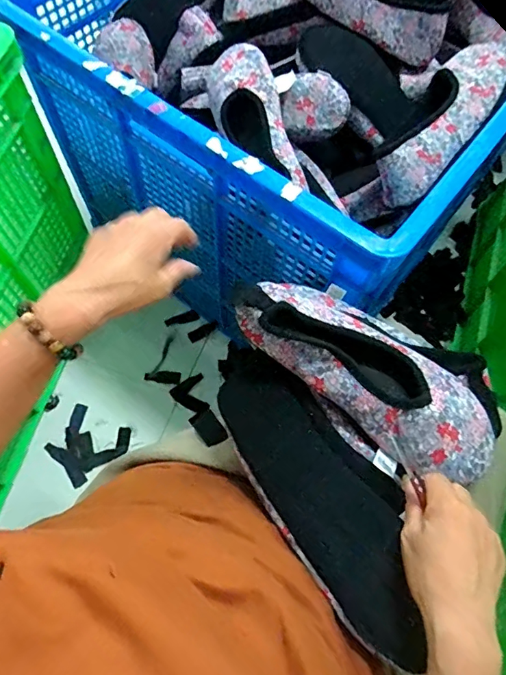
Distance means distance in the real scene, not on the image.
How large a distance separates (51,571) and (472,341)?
899 mm

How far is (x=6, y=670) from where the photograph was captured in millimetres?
173

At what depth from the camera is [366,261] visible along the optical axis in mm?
510

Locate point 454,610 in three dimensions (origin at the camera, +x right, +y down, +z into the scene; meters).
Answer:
(0.136, 0.184, 0.319)

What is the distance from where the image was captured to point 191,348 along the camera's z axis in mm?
999

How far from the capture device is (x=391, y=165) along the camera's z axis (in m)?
0.581

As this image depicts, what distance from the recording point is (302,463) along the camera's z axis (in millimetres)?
419

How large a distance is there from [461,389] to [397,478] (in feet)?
0.359

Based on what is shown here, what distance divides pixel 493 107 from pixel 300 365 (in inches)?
18.43

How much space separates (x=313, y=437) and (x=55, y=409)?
0.662 metres

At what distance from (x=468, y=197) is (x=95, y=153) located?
987mm

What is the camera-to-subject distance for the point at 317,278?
616mm

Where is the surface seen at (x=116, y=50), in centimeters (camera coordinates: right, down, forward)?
(-22.0, -46.4, 74.4)

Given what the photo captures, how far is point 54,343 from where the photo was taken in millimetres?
327

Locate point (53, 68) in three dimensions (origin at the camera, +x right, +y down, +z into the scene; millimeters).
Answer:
(-283, -382, 655)

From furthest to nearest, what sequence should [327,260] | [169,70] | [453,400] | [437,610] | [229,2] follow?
[169,70], [229,2], [327,260], [453,400], [437,610]

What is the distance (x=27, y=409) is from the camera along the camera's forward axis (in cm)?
36.0

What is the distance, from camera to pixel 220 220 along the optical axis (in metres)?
0.678

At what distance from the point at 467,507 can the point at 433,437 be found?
0.068 m

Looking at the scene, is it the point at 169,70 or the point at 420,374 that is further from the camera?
the point at 169,70

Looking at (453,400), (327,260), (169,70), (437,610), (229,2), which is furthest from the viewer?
(169,70)

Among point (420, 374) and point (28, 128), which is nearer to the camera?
point (420, 374)
